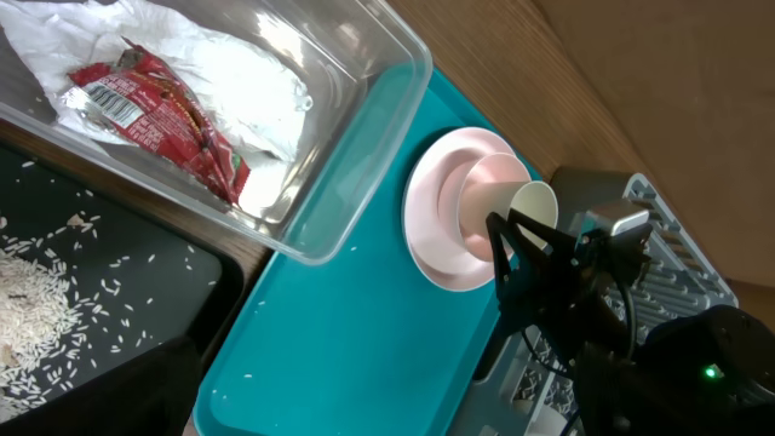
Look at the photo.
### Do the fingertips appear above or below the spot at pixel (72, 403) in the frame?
above

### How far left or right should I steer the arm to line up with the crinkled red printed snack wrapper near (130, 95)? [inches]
6.3 inches left

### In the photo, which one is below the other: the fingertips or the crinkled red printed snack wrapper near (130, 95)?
the fingertips

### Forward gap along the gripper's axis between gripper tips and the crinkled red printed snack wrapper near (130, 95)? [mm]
about 179 millimetres

